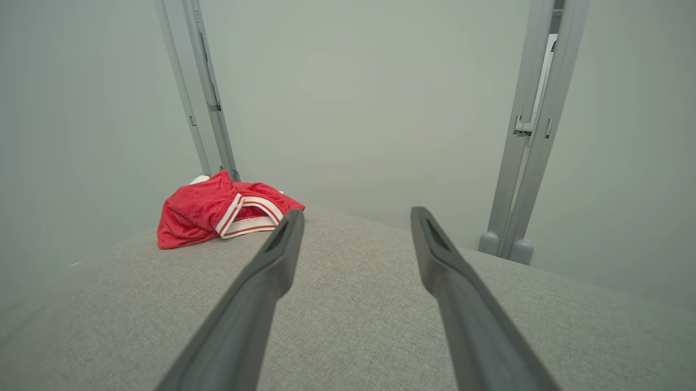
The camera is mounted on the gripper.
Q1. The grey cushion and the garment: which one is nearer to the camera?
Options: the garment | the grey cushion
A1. the grey cushion

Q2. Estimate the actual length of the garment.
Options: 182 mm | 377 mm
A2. 182 mm

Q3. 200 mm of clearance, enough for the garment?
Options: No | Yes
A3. Yes

